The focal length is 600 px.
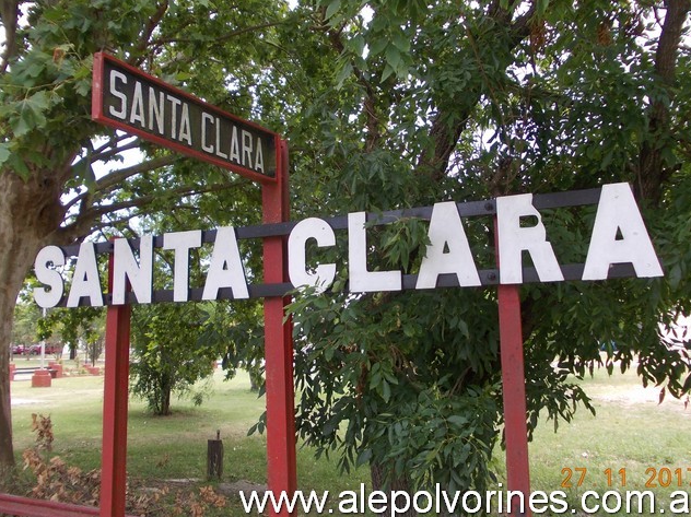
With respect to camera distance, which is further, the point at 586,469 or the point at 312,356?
the point at 586,469

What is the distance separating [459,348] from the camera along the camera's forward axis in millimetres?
3887

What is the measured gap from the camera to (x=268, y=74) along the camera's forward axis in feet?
29.7

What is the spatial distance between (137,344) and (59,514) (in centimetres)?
825

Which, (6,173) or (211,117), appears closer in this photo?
(211,117)

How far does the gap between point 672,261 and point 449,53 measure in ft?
7.39

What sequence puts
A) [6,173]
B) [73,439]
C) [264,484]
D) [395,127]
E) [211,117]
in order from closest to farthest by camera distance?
[211,117] < [395,127] < [6,173] < [264,484] < [73,439]

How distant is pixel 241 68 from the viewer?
358 inches

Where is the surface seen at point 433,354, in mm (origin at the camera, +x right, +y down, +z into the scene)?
(624, 681, 4275)

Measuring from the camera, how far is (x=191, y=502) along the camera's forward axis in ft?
18.6

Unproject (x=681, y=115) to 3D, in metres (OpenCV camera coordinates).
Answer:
(2.35, -1.00, 4.20)

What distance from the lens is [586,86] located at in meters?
4.06

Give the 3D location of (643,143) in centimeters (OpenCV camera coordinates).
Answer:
(209, -81, 422)

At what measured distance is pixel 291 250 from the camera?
11.8 ft

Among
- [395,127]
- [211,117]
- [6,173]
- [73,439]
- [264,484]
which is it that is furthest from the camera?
[73,439]

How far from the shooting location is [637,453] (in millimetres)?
10329

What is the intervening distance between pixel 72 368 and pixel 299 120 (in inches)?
1684

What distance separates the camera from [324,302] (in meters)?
3.11

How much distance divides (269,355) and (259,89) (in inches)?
231

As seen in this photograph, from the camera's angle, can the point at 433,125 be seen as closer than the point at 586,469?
Yes

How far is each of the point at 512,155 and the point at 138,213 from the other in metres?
6.98

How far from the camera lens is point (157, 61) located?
9.13 m

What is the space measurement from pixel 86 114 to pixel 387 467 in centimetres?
346
